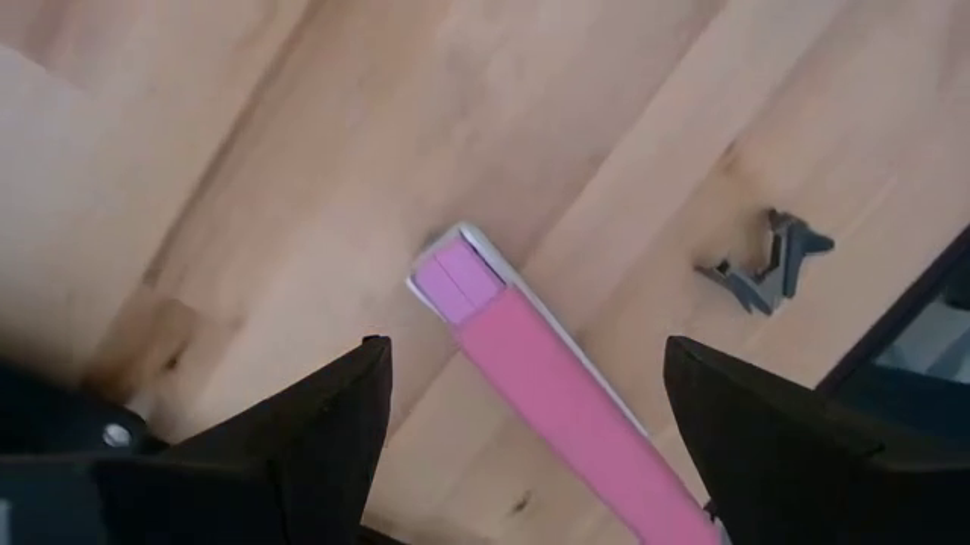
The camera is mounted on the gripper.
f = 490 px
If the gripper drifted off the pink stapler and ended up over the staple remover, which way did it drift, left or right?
right
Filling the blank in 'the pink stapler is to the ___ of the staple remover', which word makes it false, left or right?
right
